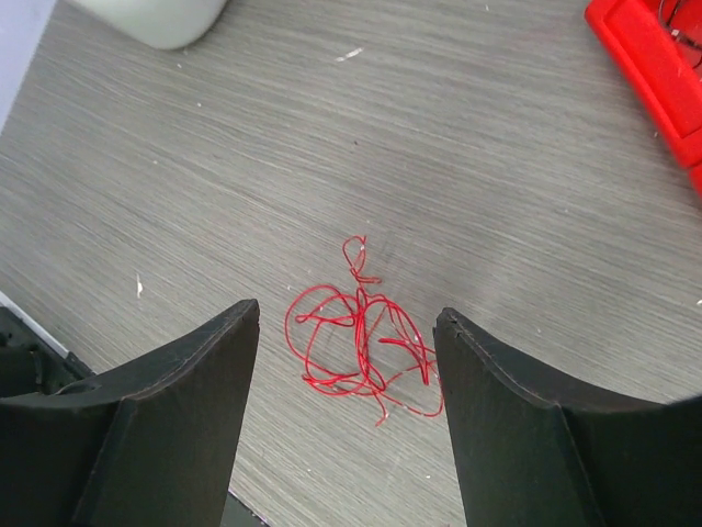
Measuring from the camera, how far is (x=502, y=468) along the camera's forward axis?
83 mm

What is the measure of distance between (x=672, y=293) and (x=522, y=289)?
0.281 ft

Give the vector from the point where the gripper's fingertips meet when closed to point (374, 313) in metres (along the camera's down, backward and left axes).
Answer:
(0.020, -0.177, -0.019)

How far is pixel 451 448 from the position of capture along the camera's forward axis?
0.965 ft

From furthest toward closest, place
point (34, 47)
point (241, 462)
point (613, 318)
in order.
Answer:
point (34, 47)
point (241, 462)
point (613, 318)

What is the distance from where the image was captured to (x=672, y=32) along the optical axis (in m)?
0.258

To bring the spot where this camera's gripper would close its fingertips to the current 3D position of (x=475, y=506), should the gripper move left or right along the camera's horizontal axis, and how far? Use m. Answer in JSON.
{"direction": "right", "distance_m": 0.032}

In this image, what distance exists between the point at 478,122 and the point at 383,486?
274 mm

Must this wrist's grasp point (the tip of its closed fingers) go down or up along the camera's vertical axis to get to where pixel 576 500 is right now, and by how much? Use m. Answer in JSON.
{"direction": "down", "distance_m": 0.017}

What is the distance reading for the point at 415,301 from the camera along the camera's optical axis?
0.316 meters

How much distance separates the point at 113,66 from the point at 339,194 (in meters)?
0.326

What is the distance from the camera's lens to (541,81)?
0.301 m

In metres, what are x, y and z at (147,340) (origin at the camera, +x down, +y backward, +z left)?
(0.074, -0.406, 0.195)

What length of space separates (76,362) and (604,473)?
50.0cm

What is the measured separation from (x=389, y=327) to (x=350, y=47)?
236 mm

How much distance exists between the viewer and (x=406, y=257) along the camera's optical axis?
32.2 cm

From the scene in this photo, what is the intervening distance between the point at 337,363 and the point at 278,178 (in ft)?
0.542

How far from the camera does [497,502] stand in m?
0.087

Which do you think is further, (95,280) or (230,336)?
(95,280)

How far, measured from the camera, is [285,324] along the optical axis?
13.87 inches

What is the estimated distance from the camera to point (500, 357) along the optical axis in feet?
0.317

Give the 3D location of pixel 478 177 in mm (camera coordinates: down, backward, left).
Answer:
(-62, -310, -91)

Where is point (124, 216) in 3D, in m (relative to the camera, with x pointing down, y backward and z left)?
(-0.047, -0.437, 0.233)

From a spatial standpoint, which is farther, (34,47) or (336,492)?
(34,47)

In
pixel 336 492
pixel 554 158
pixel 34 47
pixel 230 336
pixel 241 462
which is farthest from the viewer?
pixel 34 47

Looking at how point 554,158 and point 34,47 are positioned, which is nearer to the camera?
point 554,158

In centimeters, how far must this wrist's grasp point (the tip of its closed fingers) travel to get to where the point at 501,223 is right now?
19.0
